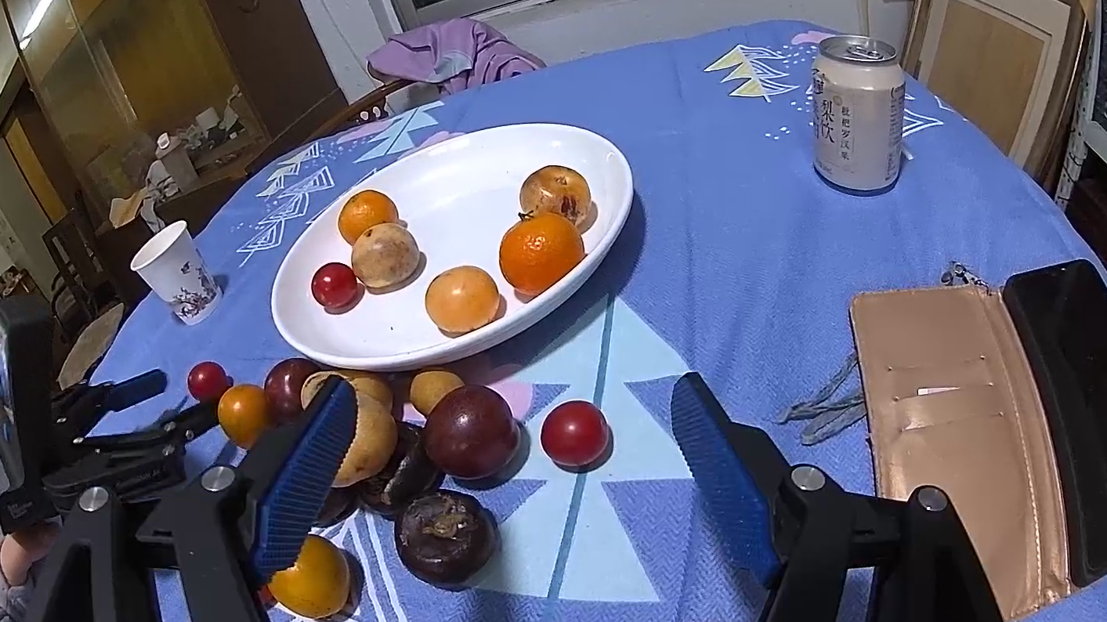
To grasp the dark plum at [470, 432], what opening width is needed? Reply in plain English.
Answer:
The dark plum at [470, 432]: about 3.8 cm.
Identify the one closer to the camera: the dark plum at [470, 432] or the drink can at [858, 122]. Reply in plain English.
Answer:
The dark plum is closer.
